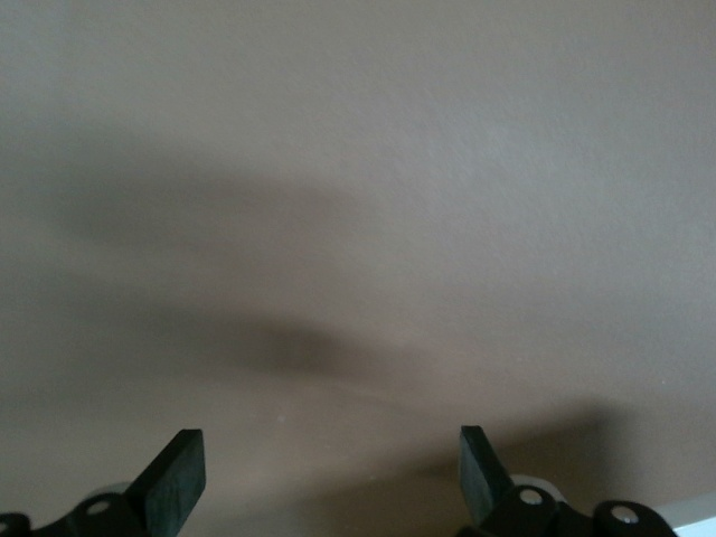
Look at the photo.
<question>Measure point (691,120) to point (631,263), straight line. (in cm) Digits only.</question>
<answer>7.6</answer>
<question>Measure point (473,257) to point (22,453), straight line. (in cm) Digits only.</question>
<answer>25.8</answer>
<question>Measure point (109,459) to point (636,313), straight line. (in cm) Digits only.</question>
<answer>29.9</answer>
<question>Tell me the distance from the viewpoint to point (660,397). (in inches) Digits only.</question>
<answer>9.9</answer>
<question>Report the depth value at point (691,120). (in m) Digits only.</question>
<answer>0.215</answer>
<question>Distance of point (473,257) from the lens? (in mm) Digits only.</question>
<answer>223</answer>
